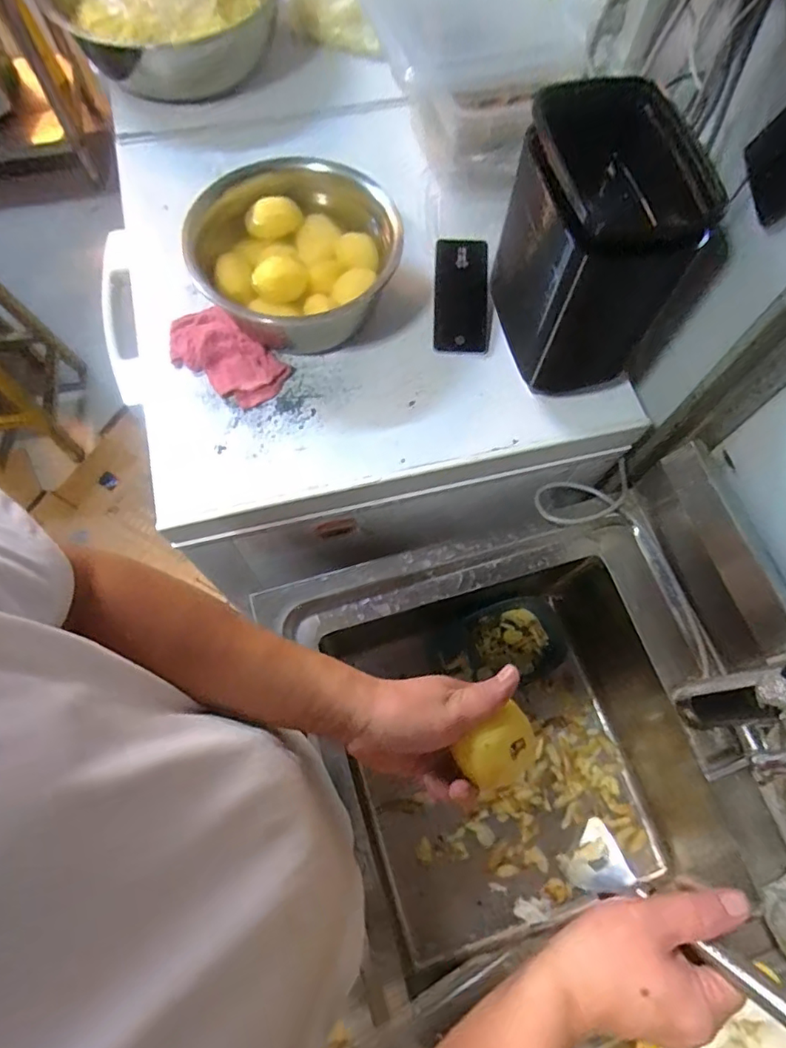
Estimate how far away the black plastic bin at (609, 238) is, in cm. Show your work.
Endpoints: (643, 77), (565, 396)
Actual span: about 39.1 cm
Span in the image = sqrt((643 - 565)^2 + (396 - 77)^2) = 328 px
Focal length: about 560 px
Depth = focal length * actual span / span in the image = 560 * 39.1 / 328 = 66.8 cm
